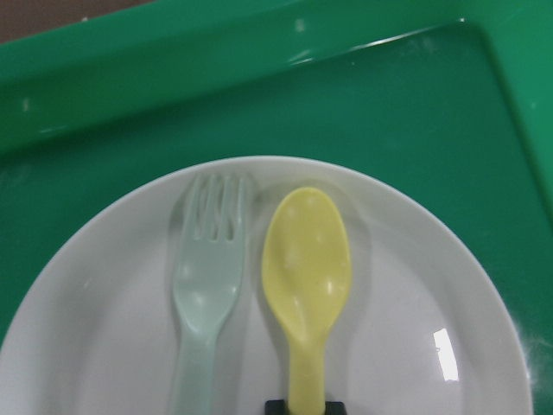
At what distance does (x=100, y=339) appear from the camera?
0.147m

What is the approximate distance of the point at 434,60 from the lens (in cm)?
16.9

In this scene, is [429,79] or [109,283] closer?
[109,283]

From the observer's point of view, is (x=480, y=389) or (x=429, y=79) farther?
(x=429, y=79)

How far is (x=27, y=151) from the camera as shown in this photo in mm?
153

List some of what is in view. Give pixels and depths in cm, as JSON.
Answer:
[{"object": "white plate", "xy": [432, 286], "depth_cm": 15.2}, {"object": "pale-yellow spoon", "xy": [307, 269], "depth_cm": 14.3}, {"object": "translucent grey-green fork", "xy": [208, 277], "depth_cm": 14.6}]

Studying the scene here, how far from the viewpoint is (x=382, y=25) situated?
0.526ft

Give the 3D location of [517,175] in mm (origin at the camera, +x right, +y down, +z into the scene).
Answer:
(100, -14, 167)

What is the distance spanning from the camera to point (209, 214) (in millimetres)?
147

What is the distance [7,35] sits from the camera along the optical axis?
0.161 meters

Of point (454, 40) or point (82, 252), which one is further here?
point (454, 40)

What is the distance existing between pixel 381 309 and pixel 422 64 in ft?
0.337

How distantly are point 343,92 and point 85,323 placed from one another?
134 mm

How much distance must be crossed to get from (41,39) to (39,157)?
4.6 centimetres

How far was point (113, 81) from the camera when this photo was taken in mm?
142

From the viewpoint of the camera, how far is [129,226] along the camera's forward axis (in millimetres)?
145

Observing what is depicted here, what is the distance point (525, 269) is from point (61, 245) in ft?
0.604

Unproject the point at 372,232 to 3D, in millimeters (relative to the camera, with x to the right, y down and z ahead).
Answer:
(37, 9, 153)
